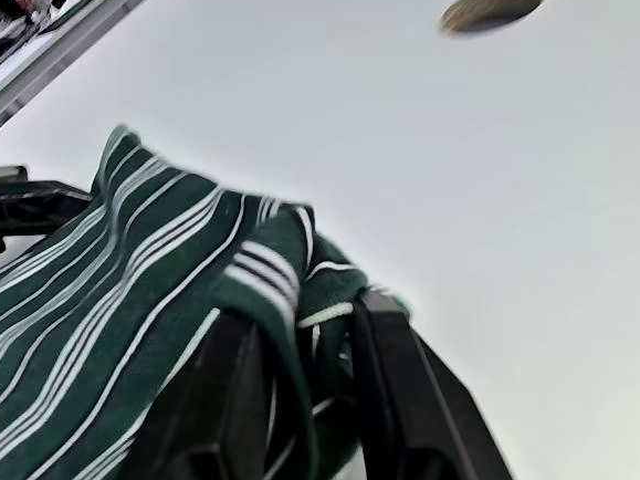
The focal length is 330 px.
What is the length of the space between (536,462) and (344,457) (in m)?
0.06

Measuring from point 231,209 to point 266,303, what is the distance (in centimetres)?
10.9

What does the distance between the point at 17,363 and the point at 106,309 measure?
0.06 m

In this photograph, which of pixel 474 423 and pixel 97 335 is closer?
pixel 474 423

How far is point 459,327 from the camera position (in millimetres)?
115

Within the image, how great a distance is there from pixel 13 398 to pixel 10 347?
1.34 inches

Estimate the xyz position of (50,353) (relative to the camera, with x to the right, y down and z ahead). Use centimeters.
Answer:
(-13.6, 5.7, 16.8)

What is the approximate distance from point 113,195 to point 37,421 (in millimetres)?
129

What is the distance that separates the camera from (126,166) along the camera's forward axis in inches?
8.89

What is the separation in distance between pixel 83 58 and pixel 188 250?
0.59 meters

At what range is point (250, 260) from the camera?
8.5 centimetres

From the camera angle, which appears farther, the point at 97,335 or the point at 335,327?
the point at 97,335

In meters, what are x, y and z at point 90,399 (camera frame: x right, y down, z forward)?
(-0.101, 0.070, 0.145)

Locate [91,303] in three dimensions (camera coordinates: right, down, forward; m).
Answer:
(-0.119, 0.033, 0.175)

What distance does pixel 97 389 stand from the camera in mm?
146

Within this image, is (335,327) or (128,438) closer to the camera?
(335,327)

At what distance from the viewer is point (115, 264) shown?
18.3 centimetres

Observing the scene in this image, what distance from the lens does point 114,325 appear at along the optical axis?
16.1cm

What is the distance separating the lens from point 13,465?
13.7cm

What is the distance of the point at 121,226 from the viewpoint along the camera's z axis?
19.6 centimetres

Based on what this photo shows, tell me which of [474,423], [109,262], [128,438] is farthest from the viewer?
[109,262]

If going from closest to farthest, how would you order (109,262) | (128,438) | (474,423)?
(474,423)
(128,438)
(109,262)

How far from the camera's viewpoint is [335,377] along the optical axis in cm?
7.7
